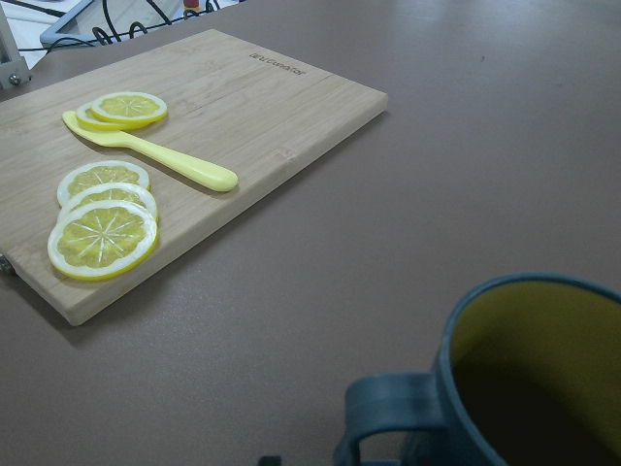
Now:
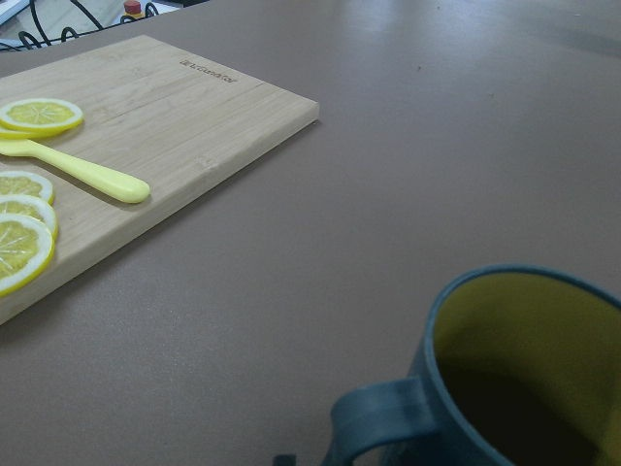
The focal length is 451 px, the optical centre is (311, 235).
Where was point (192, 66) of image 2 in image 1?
[261, 59]
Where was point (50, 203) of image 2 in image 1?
[149, 191]
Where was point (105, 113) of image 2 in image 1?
[186, 105]
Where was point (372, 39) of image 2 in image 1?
[432, 28]
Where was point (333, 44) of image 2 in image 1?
[394, 34]
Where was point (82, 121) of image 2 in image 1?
[167, 114]
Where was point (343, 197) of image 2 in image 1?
[417, 187]
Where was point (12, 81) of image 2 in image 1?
[97, 75]
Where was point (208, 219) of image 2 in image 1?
[289, 208]
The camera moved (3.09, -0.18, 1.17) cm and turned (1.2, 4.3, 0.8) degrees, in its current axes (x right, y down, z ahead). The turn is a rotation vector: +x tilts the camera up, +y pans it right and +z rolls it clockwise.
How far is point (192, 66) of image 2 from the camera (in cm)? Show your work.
Match in image 1: (261, 59)
Lens distortion: small
Without the rotation = (261, 59) rotated by (-1.2, -4.3, -0.8) degrees = (225, 69)
Disparity in x = 225 - 192 = 33 px
Pixels from centre = 225 - 311 = -86 px
Depth = (focal length · move right - pixels from centre · move ahead) / disparity = (451 · 3.09 - (-86) · 1.17) / 33 = (1393.59 - (-100.62)) / 33 = 1494.21 / 33 = 45.3 cm
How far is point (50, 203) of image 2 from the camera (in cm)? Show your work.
Match in image 1: (149, 191)
Lens distortion: small
Without the rotation = (149, 191) rotated by (-1.2, -4.3, -0.8) degrees = (109, 202)
Disparity in x = 109 - 50 = 59 px
Pixels from centre = 109 - 311 = -202 px
Depth = (focal length · move right - pixels from centre · move ahead) / disparity = (451 · 3.09 - (-202) · 1.17) / 59 = (1393.59 - (-236.34)) / 59 = 1629.93 / 59 = 27.6 cm
